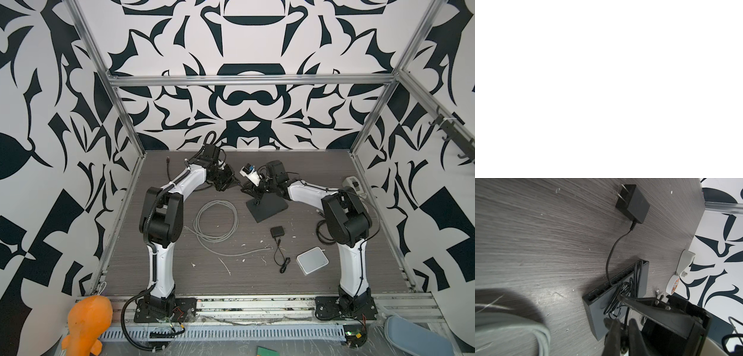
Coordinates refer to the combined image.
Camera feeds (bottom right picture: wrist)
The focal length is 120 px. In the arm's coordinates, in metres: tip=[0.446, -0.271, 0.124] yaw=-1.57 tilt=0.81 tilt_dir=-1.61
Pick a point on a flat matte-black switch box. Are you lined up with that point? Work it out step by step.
Flat matte-black switch box: at (594, 313)
Spot straight below the gripper: (564, 273)
Offset right in the picture ~ 0.021 m
Offset up in the picture ~ -0.073 m
Picture right, in the arm's axes = (cos(yaw), sin(yaw)) = (cos(-1.57), sin(-1.57)) = (0.001, -1.000)
Picture up, in the arm's axes = (-sin(yaw), cos(yaw)) = (1.000, 0.001)
Move = offset right * picture right + offset up * picture up = 0.021 * (0.001, -1.000) + (-0.073) * (1.000, 0.001) = (-0.073, -0.021) m
Target = tip + move = (0.446, -0.271) + (-0.073, -0.021) = (0.373, -0.292) m
Length of the move = sqrt((-0.073)**2 + (-0.021)**2) = 0.076 m
Lined up (within 0.02 m)? 0.076 >= 0.02, so no
